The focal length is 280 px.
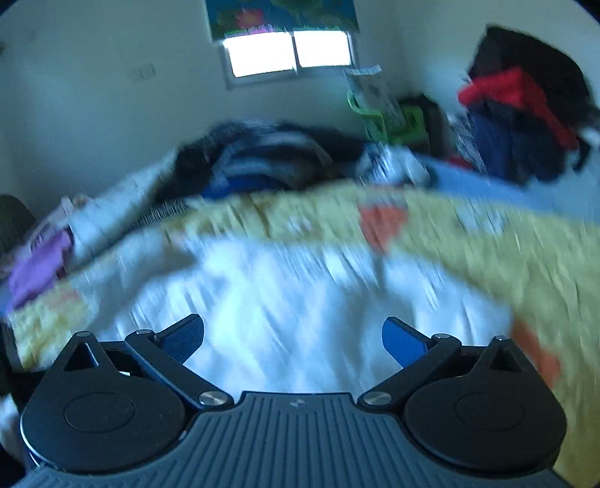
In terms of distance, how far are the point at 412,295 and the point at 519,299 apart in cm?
14.7

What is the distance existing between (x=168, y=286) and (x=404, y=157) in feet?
1.999

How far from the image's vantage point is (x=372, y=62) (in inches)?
78.04

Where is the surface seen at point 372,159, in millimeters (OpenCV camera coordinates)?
(200, -248, 706)

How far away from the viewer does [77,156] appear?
1.447 m

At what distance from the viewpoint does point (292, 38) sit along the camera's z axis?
170.0 cm

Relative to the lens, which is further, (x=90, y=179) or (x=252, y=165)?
(x=90, y=179)

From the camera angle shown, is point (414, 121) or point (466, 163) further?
point (414, 121)

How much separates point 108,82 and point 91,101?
178 mm

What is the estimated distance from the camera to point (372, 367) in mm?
228

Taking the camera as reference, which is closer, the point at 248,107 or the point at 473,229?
the point at 473,229

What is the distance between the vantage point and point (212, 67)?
160.1 centimetres

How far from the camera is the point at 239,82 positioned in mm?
1730

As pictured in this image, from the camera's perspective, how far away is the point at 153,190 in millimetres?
833

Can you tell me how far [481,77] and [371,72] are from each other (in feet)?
2.944

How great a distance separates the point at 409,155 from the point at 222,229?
1.612ft

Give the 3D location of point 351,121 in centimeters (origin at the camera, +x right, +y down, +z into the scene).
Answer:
(45.5, -110.4, 216.9)

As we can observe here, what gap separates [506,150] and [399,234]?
1010mm

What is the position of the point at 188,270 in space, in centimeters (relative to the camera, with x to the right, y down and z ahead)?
(-15.7, 2.7, 38.1)

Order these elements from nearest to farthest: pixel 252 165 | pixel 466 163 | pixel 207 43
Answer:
pixel 252 165
pixel 466 163
pixel 207 43

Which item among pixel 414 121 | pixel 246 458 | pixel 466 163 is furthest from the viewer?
pixel 414 121

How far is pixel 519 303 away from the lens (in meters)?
0.254

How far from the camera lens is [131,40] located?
1.248m
